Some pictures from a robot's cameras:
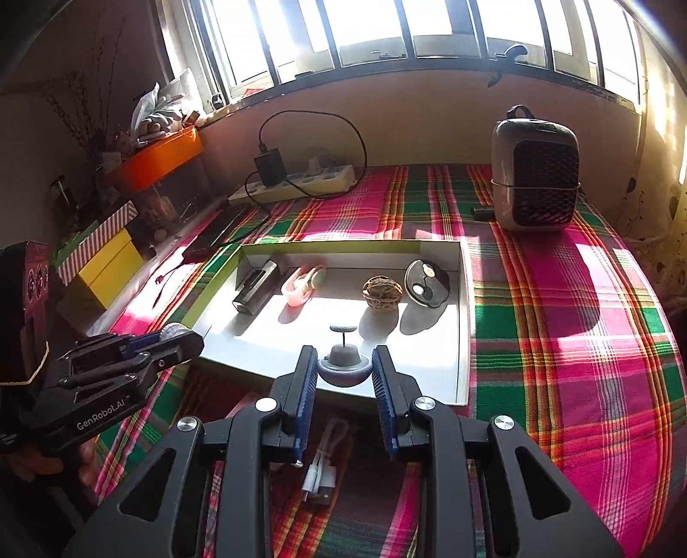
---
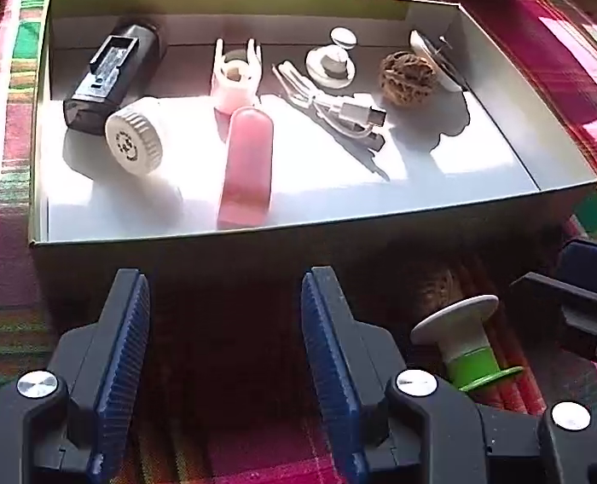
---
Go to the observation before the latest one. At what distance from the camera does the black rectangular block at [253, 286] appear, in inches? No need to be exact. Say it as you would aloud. Ten inches
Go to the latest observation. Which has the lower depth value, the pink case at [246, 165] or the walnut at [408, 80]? The pink case
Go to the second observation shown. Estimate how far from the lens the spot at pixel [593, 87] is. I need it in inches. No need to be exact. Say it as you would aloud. Fourteen inches
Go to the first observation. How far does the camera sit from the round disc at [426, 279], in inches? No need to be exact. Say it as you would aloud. Eight inches
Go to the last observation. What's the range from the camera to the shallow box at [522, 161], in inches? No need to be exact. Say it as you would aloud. Eleven inches
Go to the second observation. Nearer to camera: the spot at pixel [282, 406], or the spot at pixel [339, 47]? The spot at pixel [282, 406]
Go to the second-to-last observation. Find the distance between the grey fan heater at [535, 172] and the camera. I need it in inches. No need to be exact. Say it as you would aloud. Eight inches
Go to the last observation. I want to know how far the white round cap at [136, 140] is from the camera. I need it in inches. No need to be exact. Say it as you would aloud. Seven inches
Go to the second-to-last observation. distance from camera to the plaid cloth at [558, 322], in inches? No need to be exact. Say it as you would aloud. Seven inches
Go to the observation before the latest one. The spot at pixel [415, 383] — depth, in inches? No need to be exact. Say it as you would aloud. Four inches
